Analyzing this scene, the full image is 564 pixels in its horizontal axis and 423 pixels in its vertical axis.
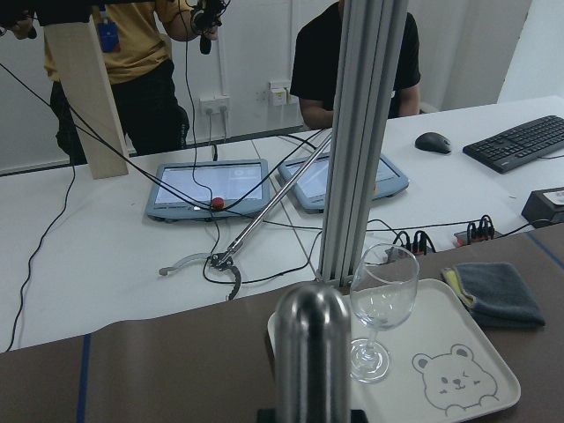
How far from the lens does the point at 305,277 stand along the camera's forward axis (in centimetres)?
85.1

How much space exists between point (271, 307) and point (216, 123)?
208.0 cm

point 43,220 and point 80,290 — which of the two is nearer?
point 80,290

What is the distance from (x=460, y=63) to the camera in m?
2.375

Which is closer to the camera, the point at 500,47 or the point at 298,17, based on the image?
the point at 500,47

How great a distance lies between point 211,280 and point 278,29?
6.314ft

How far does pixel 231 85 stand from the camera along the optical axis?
8.059 feet

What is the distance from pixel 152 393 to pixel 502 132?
1.248 m

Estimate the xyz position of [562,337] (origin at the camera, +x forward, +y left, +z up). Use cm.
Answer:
(61.1, -42.0, -18.6)

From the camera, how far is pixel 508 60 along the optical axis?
83.00 inches

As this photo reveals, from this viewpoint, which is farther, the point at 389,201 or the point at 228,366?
the point at 389,201

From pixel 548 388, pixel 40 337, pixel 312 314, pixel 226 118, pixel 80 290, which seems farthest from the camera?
pixel 226 118

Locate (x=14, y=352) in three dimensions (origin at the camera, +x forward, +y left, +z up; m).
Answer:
(0.588, 0.387, -0.201)

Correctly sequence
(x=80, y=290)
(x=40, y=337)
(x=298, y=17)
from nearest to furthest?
(x=40, y=337), (x=80, y=290), (x=298, y=17)

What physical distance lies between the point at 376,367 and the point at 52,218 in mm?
837

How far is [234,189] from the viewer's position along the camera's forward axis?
3.430ft

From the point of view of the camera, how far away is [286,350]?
0.117 m

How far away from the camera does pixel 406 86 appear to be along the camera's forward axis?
5.122 feet

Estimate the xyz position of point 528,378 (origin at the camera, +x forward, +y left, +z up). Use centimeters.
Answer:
(56.1, -33.8, -22.6)

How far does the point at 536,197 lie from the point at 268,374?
768 millimetres

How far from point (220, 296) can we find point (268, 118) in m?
2.018

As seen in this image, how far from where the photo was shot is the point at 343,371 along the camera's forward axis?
11.7 centimetres

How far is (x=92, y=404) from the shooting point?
1.742 ft
